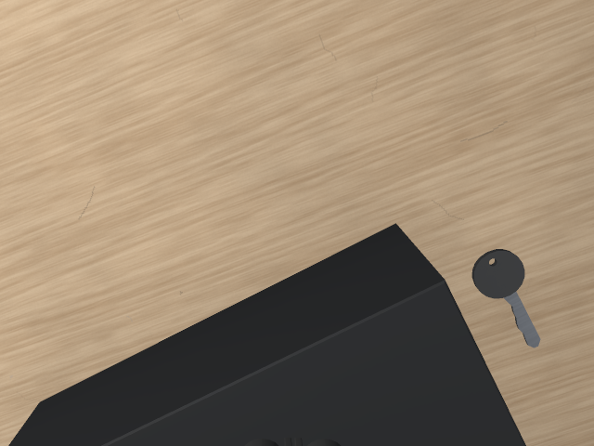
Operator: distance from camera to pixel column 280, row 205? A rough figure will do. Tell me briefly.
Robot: Depth: 12 inches.
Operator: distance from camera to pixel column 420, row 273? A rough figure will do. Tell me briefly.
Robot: Depth: 9 inches.
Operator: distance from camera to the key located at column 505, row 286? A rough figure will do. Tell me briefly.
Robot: Depth: 12 inches.
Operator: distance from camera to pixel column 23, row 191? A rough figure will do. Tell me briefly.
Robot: Depth: 12 inches.
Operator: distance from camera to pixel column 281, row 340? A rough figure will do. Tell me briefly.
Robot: Depth: 9 inches.
